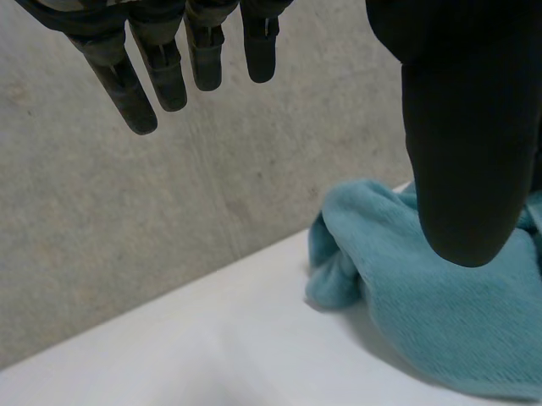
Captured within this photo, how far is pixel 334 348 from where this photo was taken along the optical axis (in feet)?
1.22

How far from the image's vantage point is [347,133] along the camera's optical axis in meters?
0.79

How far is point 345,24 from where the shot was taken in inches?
29.78

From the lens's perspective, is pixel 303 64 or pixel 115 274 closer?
pixel 115 274

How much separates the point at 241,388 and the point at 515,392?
0.828ft

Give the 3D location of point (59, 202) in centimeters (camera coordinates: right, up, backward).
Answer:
(-35.5, 0.5, -55.2)

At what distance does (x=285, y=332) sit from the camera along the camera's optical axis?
0.42m

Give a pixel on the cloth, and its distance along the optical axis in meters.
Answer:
(423,288), 0.316 meters

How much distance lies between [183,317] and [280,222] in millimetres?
292

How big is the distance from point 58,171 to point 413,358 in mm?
579

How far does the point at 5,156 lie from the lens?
516mm

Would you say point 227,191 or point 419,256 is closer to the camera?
point 419,256

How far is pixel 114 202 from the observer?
1.927 ft

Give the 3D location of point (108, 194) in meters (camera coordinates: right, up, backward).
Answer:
(-0.287, 0.019, -0.582)

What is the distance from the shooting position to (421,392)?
0.966 ft

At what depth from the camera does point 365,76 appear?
79.3cm

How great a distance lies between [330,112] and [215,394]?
2.011 ft
